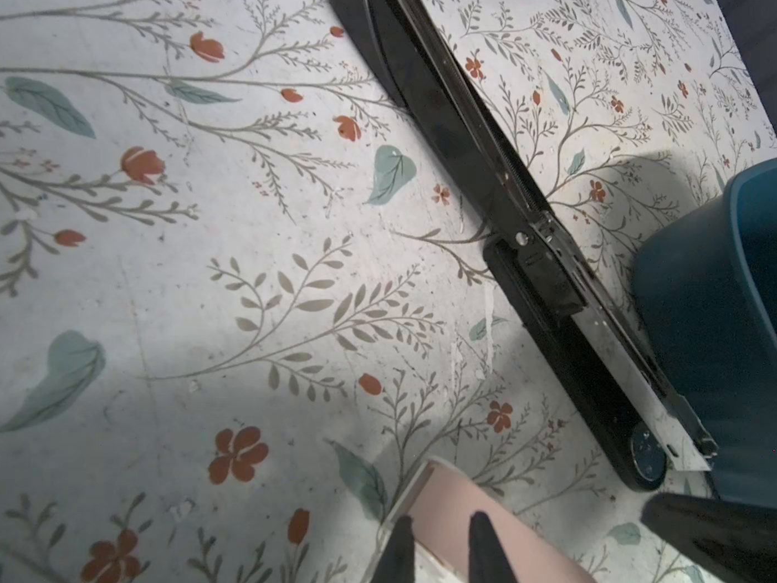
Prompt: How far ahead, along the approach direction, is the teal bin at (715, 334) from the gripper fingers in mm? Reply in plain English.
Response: Close to 114mm.

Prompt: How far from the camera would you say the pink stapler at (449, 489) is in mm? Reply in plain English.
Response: Roughly 120mm from the viewpoint.

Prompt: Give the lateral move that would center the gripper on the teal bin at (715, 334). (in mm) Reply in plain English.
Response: 150mm to the right, more or less.

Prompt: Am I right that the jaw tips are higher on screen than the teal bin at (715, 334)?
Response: No.

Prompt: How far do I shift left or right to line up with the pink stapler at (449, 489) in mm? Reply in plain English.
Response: Probably 4mm to the right.

